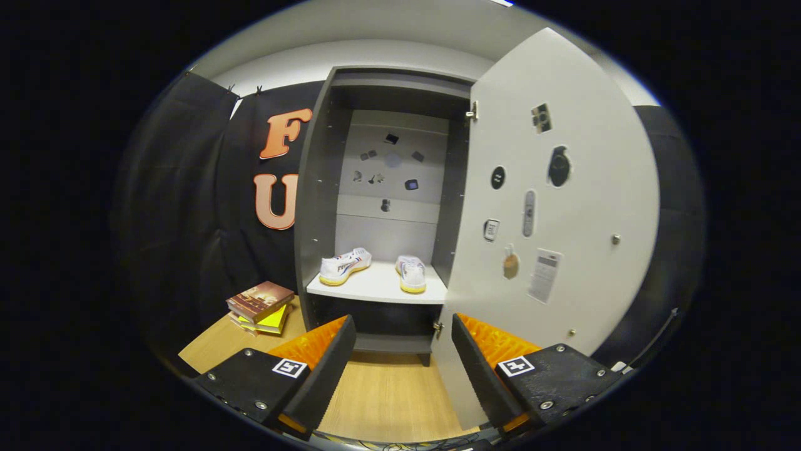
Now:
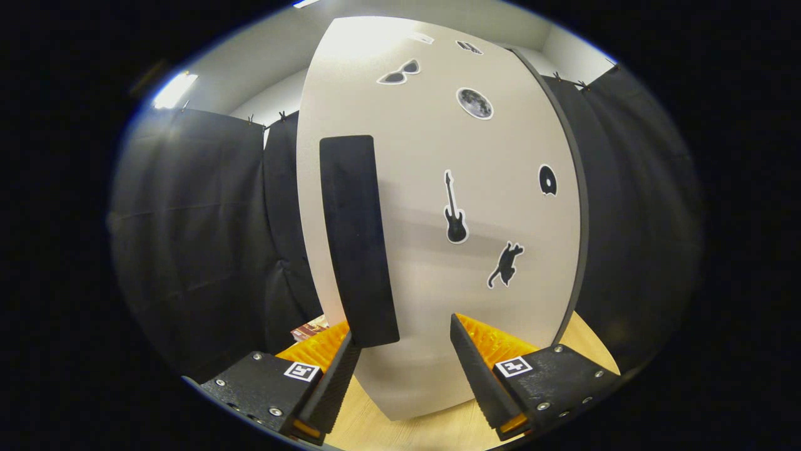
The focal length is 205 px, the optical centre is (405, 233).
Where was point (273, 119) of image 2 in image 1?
[248, 92]
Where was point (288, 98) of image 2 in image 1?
[269, 73]
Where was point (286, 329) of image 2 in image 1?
[221, 298]
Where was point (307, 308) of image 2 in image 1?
[238, 279]
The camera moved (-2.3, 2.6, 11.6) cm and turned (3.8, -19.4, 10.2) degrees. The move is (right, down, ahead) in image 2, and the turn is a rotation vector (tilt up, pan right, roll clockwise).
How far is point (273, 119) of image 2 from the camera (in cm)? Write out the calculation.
Match in image 1: (248, 92)
Lens distortion: too large to triangulate
Depth: about 109.8 cm
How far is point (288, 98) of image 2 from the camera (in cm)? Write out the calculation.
Match in image 1: (269, 73)
Lens distortion: too large to triangulate
Depth: about 114.1 cm
